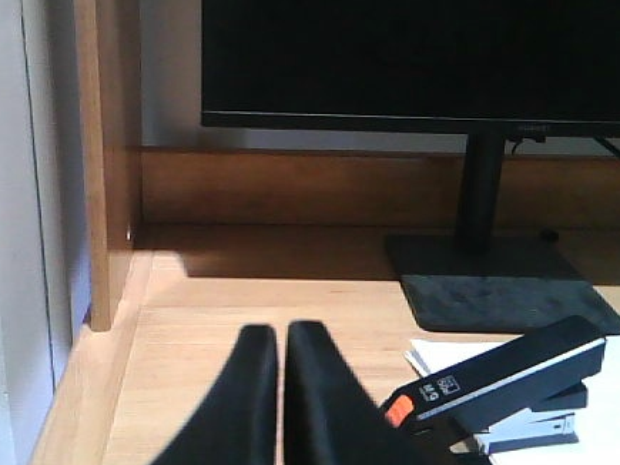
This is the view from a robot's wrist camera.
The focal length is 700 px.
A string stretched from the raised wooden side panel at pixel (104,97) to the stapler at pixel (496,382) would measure three hundred eighteen millimetres.
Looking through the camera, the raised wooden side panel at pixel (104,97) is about four hundred eighty-nine millimetres away.
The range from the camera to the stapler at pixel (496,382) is four hundred seven millimetres.
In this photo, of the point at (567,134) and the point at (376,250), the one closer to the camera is the point at (567,134).
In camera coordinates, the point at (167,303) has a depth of five hundred sixty-nine millimetres.
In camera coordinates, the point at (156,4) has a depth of six hundred seventy-six millimetres.
